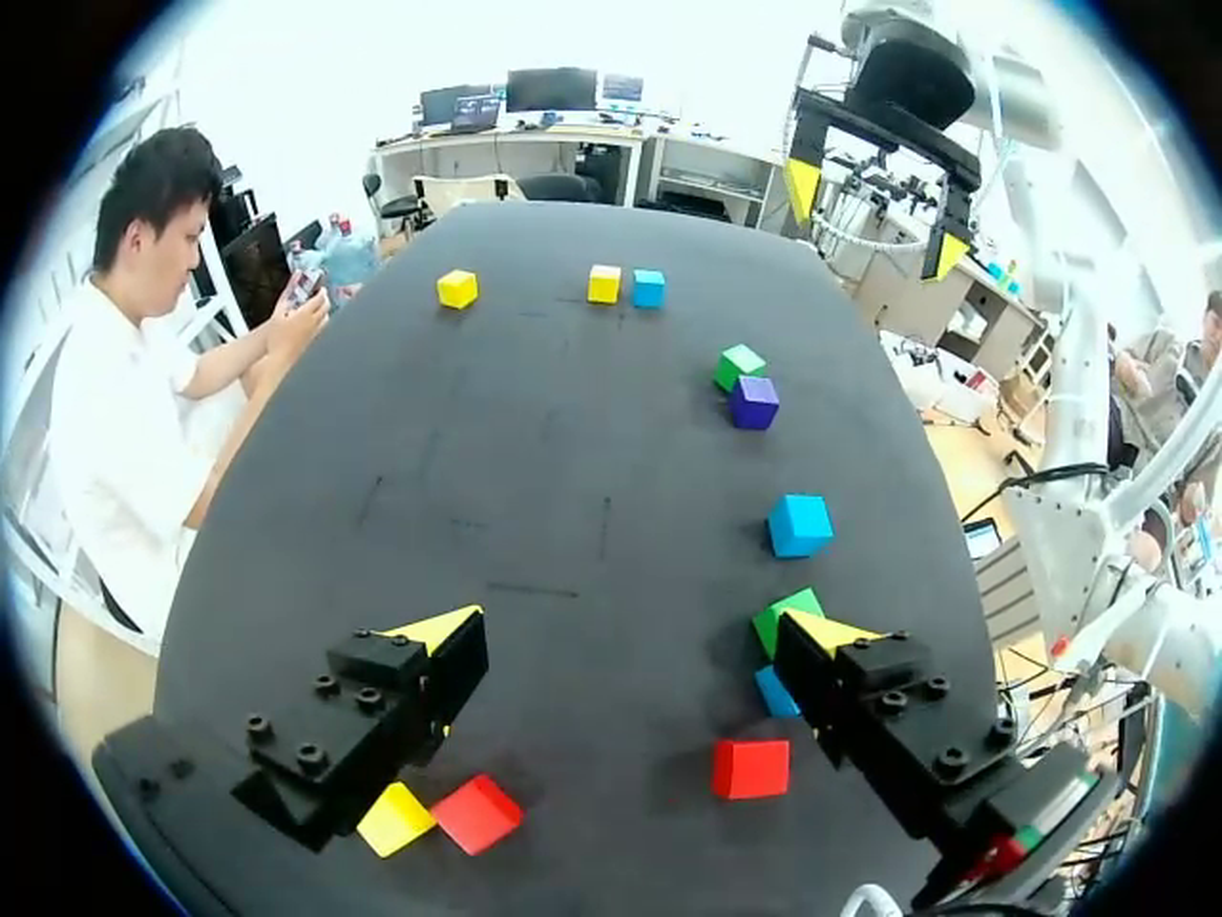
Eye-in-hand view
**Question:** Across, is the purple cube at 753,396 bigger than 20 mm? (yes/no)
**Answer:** yes

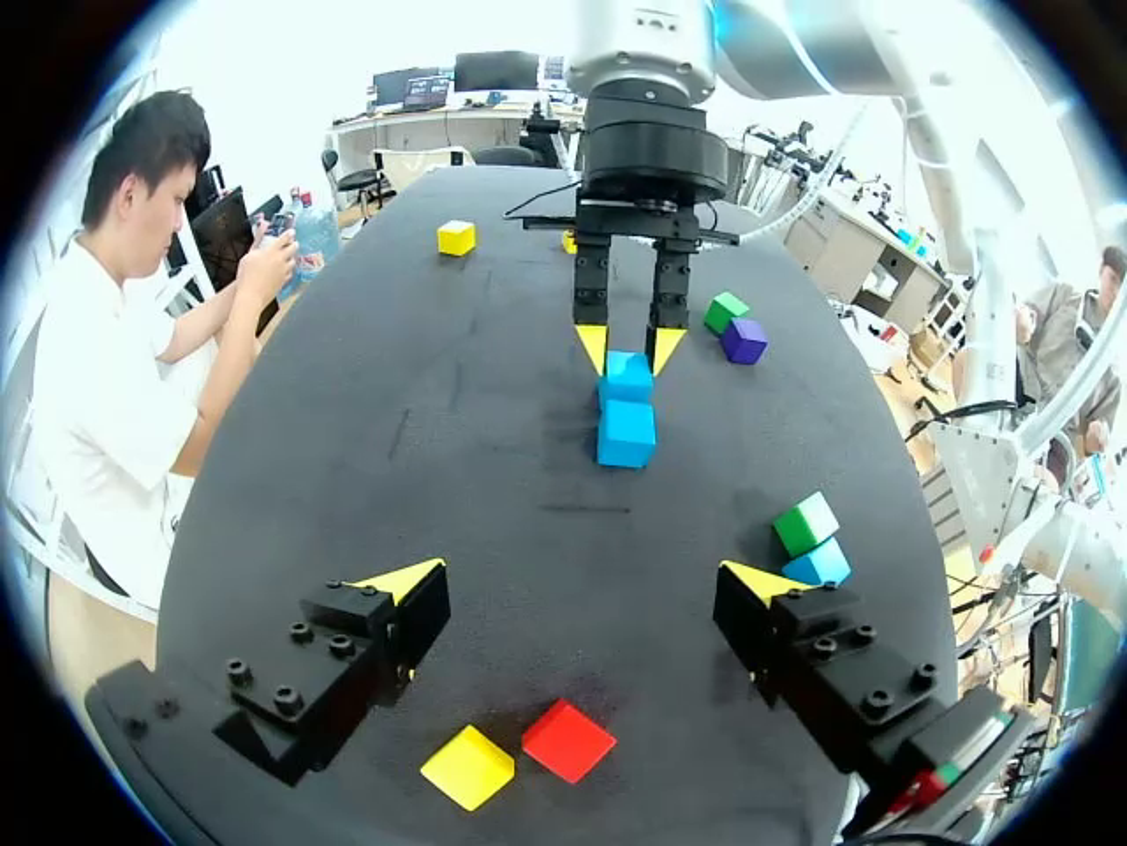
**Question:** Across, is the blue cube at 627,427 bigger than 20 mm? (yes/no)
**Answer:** yes

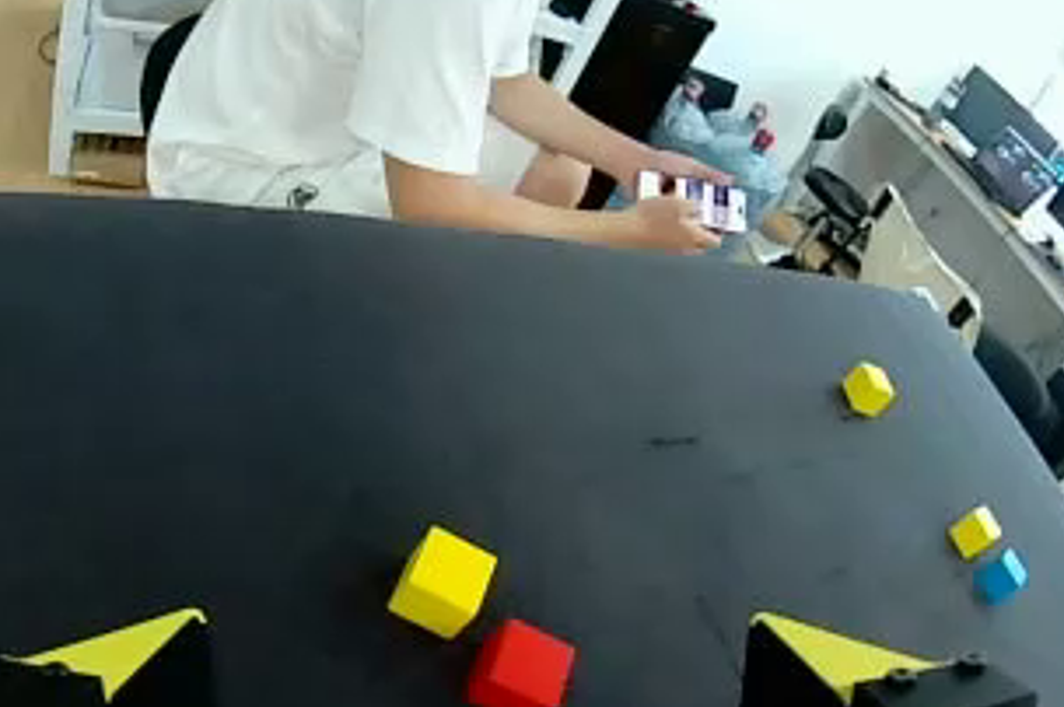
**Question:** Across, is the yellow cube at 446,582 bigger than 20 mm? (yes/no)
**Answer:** yes

